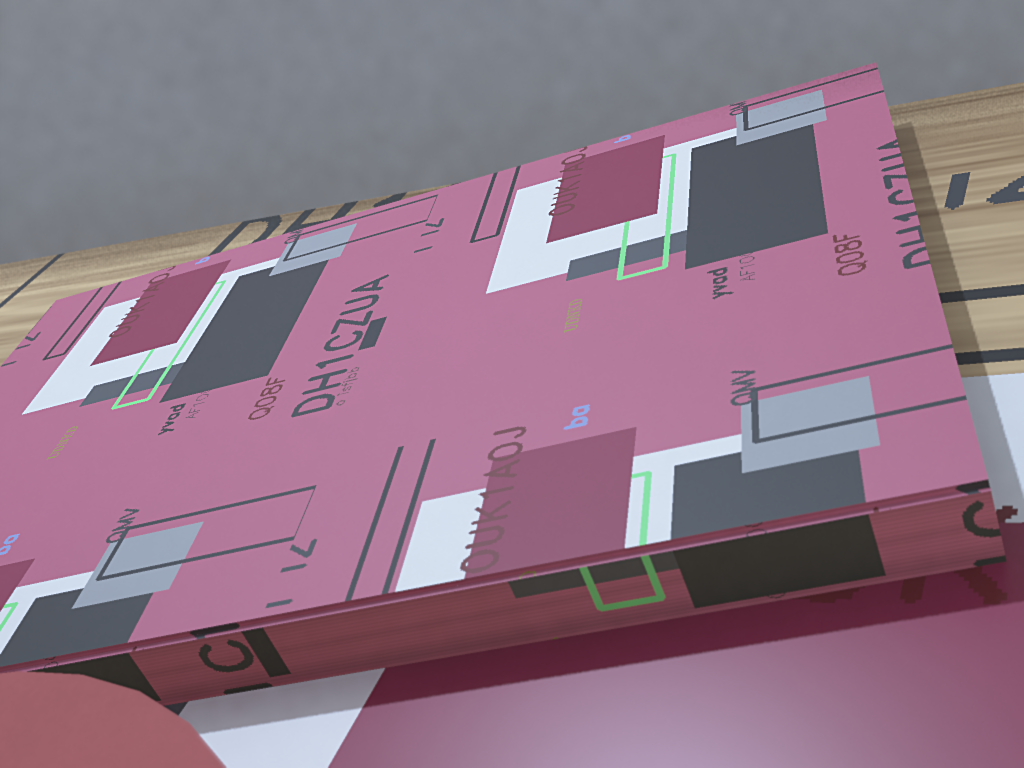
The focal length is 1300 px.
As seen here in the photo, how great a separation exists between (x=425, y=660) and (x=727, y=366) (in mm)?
62

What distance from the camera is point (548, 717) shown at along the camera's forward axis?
16.6 cm

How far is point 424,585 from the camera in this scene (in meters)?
0.177

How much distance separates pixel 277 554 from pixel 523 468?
4.0 cm

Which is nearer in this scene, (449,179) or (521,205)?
(521,205)

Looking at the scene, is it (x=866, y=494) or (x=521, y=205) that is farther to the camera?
(x=521, y=205)

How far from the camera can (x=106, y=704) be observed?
0.389 feet

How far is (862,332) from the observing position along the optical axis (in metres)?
0.190

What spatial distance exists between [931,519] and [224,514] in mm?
112

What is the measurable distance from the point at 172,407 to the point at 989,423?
15.1 cm

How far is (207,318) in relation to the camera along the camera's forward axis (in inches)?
11.23

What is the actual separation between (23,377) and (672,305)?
0.523ft

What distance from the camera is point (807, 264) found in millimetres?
212

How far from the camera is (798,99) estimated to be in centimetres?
26.9

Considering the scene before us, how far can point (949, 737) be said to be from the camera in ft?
0.465

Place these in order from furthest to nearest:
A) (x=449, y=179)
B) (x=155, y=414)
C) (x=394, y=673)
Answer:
(x=449, y=179) → (x=155, y=414) → (x=394, y=673)

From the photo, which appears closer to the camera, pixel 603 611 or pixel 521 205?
pixel 603 611

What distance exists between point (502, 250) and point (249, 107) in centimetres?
40.8

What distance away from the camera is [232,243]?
359 millimetres

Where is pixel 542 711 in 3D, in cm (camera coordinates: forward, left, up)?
(16.7, -0.4, -4.2)

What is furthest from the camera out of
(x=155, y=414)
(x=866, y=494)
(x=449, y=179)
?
(x=449, y=179)

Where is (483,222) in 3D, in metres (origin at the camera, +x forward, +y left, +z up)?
(0.274, 0.006, 0.034)

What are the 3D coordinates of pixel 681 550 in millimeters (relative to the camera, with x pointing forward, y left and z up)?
(166, -22, -21)
